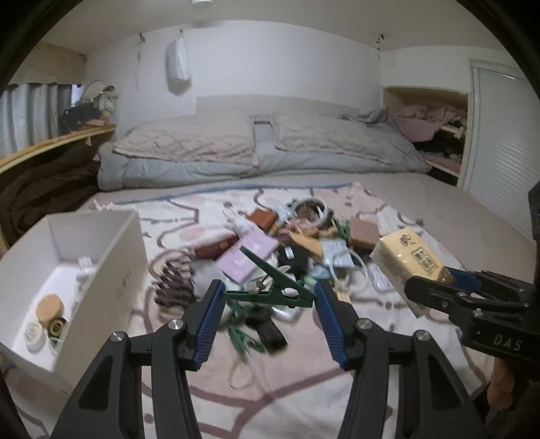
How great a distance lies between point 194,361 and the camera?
0.064m

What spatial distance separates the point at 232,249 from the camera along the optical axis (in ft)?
1.135

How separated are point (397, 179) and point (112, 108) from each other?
1.672 metres

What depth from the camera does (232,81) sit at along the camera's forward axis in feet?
3.303

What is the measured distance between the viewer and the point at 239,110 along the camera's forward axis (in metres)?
1.116

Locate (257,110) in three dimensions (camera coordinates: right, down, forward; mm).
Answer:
(-64, -762, 1142)

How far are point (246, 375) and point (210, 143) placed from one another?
2.940 ft

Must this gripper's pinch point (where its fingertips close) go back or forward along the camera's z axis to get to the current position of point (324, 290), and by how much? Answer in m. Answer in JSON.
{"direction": "back", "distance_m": 0.027}

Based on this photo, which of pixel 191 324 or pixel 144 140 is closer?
pixel 191 324

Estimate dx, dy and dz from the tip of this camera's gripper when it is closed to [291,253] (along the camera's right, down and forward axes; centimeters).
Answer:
(3.7, -0.1, 19.8)

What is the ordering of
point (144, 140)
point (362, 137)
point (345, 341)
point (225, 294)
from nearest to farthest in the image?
point (345, 341)
point (225, 294)
point (144, 140)
point (362, 137)

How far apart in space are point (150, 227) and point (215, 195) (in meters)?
0.213

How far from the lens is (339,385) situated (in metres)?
0.167

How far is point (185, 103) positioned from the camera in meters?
1.013

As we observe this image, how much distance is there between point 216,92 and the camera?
3.355ft

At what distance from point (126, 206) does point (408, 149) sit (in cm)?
155.7

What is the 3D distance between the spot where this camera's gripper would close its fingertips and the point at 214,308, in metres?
0.043

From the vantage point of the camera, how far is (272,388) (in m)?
0.172

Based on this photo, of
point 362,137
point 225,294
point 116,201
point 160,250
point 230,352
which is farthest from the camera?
point 362,137

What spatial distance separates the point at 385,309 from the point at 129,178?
0.963 metres

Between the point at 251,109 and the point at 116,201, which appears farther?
the point at 251,109

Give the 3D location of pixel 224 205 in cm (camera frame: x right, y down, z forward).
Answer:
(-12.0, -7.4, 56.1)

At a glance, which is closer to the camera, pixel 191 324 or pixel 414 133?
pixel 191 324

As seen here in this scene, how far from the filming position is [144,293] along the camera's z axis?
283 millimetres

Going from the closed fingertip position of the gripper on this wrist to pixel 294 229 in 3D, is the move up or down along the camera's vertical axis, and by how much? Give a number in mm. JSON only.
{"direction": "up", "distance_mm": 40}

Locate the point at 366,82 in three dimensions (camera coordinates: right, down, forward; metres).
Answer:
(0.748, -1.134, 1.140)

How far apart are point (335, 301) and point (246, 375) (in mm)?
164
